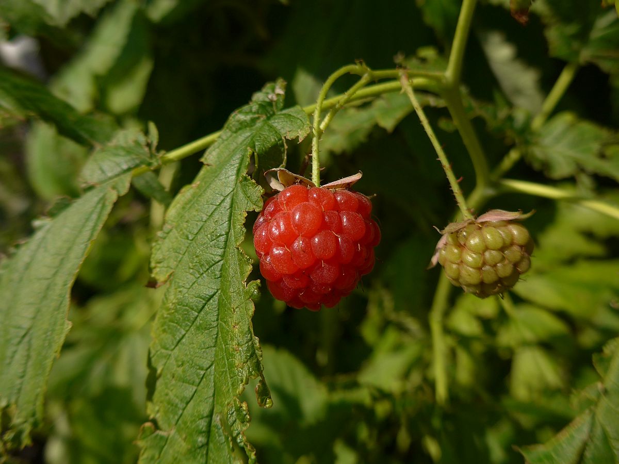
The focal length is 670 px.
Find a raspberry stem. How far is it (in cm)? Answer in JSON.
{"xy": [436, 146], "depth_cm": 9.5}
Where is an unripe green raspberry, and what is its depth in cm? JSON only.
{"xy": [485, 253], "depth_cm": 9.4}
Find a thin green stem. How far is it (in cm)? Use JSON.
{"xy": [310, 108], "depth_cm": 10.6}
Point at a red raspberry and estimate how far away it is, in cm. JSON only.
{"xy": [314, 244], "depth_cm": 9.1}
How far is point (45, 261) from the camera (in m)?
0.109
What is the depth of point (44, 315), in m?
0.105
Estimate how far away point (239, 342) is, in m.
0.088
